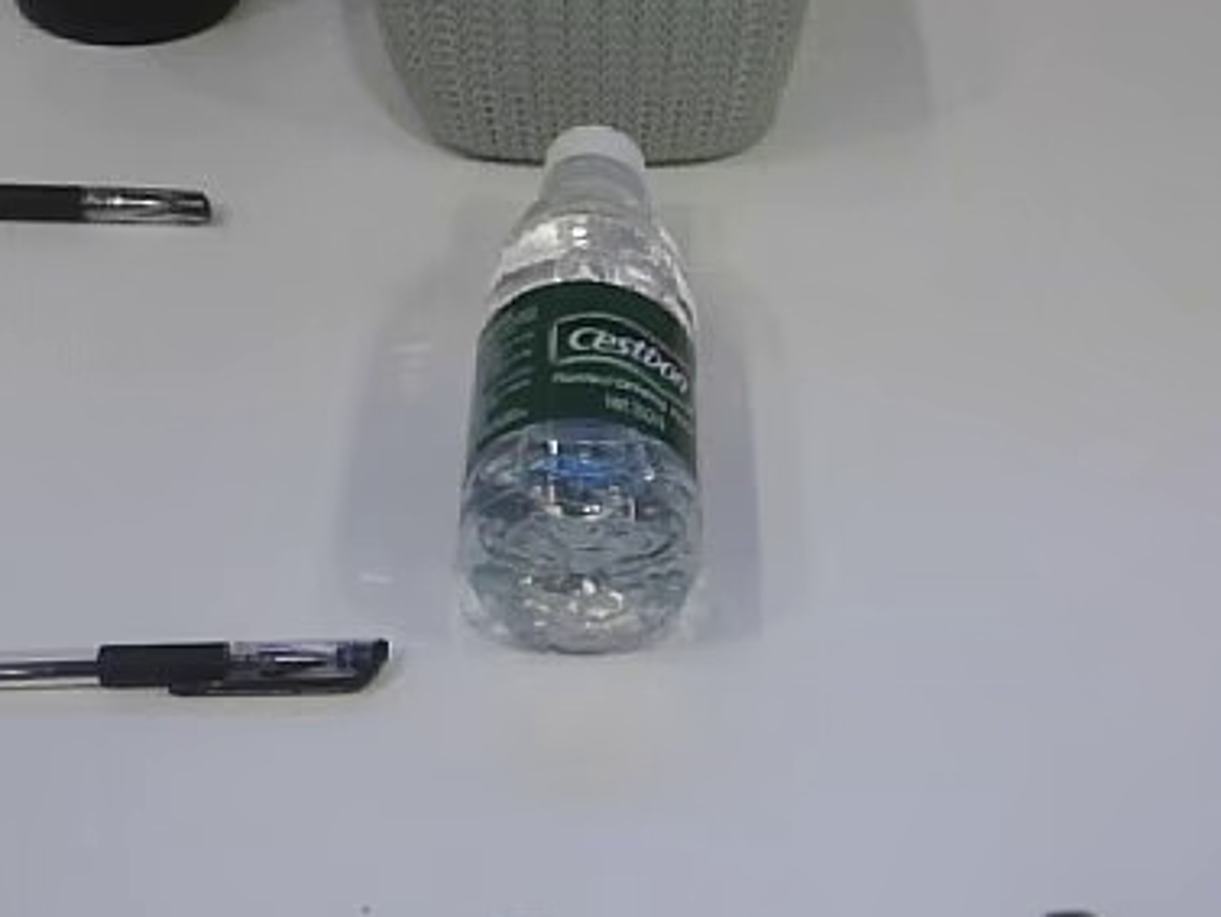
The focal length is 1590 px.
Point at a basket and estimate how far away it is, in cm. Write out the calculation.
Pixel: (594, 27)
Endpoints: (380, 40), (798, 40)
Apparent size = 798 - 380 = 418 px
Physical size ≈ 13.5 cm
Distance from the camera = focal length * physical size / apparent size = 1590 * 13.5 / 418 = 51.4 cm
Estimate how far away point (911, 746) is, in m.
0.407
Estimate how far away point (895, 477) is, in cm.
46.7
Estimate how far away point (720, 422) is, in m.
0.475
